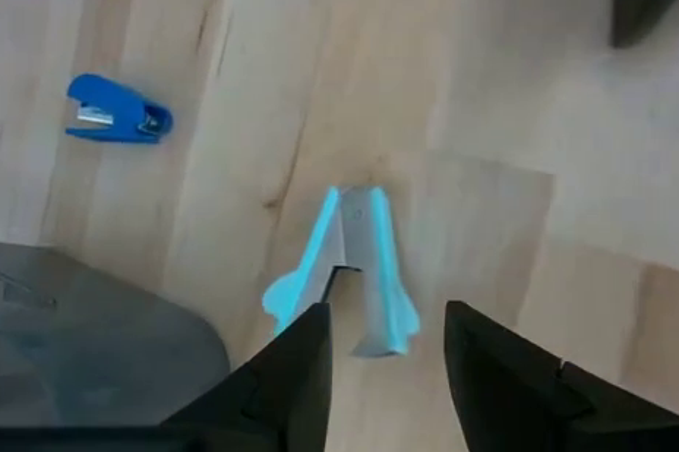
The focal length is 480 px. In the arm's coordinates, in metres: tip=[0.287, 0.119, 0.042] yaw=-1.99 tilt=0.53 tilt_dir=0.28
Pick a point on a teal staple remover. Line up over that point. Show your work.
Teal staple remover: at (381, 250)
Spot straight below the gripper: (442, 310)
Error right in the image ≈ -0.018 m
Error up in the image ≈ 0.020 m
Image right, in the arm's axes = (cos(yaw), sin(yaw)) = (cos(-1.99), sin(-1.99)) = (-0.407, -0.913)
Image up, in the arm's axes = (-sin(yaw), cos(yaw)) = (0.913, -0.407)
Move = error right · image right + error up · image up = -0.018 · (-0.407, -0.913) + 0.020 · (0.913, -0.407) = (0.026, 0.008) m
Goal = tip + move = (0.287, 0.119) + (0.026, 0.008) = (0.313, 0.127) m
Distance to move = √(0.026² + 0.008²) = 0.027 m
Lined up already (within 0.02 m)? 0.027 ≥ 0.02, so no
